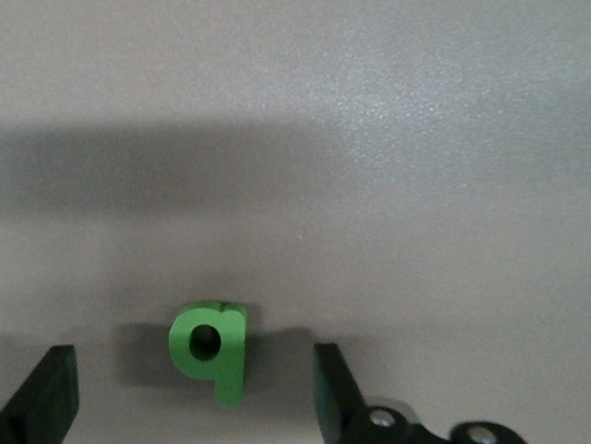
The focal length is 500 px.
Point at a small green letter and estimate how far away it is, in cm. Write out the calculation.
Location: (206, 337)
Opposite edges: (169, 351), (243, 355)
Size in the image = sqrt((243 - 169)**2 + (355 - 351)**2) = 74 px
Actual size ~ 2.3 cm
Depth = focal length * actual size / size in the image = 500 * 2.3 / 74 = 15.5 cm
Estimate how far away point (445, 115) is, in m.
0.153
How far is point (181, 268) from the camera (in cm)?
16.1
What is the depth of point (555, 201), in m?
0.154
